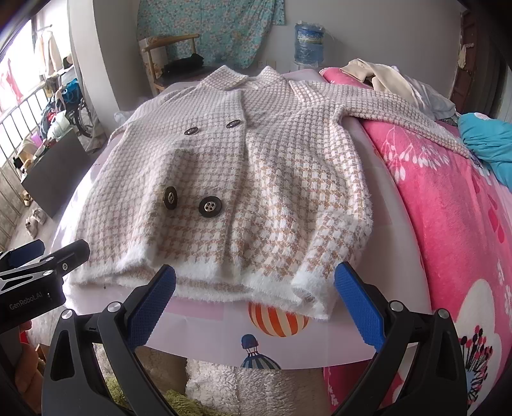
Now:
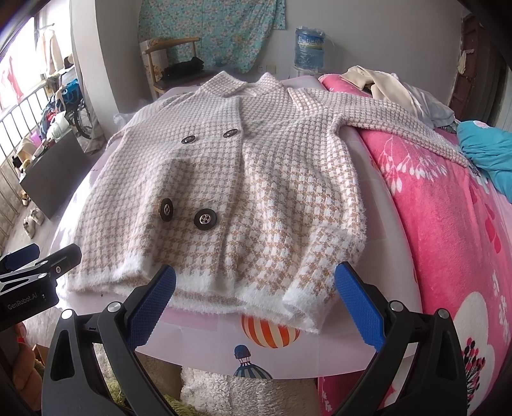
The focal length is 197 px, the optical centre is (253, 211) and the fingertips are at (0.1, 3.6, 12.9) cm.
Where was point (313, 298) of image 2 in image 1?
[323, 281]
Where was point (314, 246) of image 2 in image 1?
[321, 230]
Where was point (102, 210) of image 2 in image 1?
[105, 201]
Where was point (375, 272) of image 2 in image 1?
[382, 257]
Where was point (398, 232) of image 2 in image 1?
[403, 219]
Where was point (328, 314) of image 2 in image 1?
[337, 300]
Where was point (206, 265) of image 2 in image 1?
[211, 252]
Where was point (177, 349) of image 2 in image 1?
[182, 341]
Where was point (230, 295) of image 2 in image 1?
[237, 282]
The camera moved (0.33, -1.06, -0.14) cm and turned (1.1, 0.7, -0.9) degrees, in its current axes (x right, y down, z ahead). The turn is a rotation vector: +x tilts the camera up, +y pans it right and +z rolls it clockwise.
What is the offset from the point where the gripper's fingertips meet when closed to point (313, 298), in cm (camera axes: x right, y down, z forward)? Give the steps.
In image 1: (323, 281)
Lens distortion: too large to triangulate
Depth by eye ≈ 13.1 cm
Right of the camera ≈ 4.4 cm
Down from the camera ≈ 6.4 cm
Offset = (right, down, depth) − fingertips = (4.4, 6.4, 13.1) − (0.1, 3.6, 12.9) = (4.3, 2.8, 0.2) cm
Would the fingertips close on that exact spot? no
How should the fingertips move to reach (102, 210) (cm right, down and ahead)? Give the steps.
In image 1: (105, 201)
Lens distortion: too large to triangulate
Depth by eye ≈ 20.0 cm
Right of the camera ≈ -19.7 cm
Down from the camera ≈ -0.2 cm
Offset = (right, down, depth) − fingertips = (-19.7, -0.2, 20.0) − (0.1, 3.6, 12.9) = (-19.8, -3.8, 7.1) cm
Would the fingertips close on that exact spot? no
